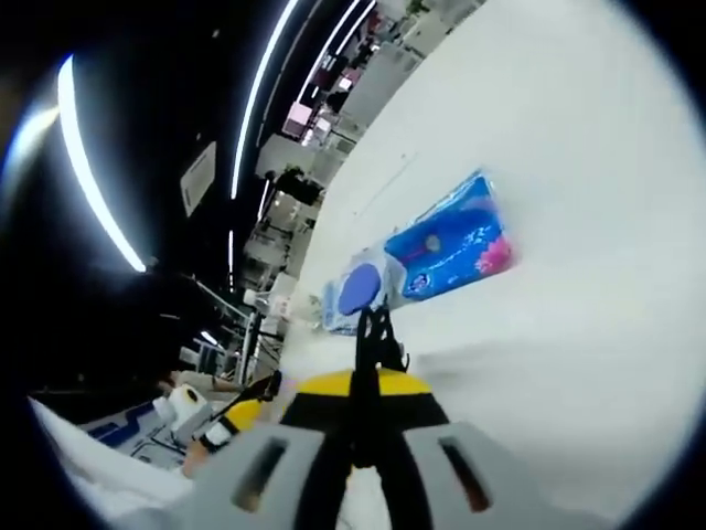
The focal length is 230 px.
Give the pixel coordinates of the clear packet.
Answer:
[353, 293]

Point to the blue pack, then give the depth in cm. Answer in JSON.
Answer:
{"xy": [452, 248], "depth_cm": 20.4}

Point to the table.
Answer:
(574, 364)

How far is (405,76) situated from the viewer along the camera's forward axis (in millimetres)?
857

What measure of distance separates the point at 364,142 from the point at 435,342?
85.3cm

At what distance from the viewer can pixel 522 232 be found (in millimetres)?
146

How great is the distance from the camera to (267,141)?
4649mm

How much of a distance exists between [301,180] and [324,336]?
11.050 feet

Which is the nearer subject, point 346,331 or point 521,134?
point 521,134

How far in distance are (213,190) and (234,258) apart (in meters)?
1.972

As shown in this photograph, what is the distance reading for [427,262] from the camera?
0.231 metres

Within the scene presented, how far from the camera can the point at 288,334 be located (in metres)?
0.801

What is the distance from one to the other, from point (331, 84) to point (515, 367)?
360.4 centimetres

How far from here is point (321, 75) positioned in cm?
235.0

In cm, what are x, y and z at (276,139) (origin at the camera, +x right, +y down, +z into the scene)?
(-210.1, -312.4, 468.5)

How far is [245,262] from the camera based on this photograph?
5241 millimetres

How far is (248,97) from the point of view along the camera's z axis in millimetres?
2932

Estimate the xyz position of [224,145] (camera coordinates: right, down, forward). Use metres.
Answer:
(-2.568, -2.289, 3.265)

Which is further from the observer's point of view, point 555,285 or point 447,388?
point 447,388
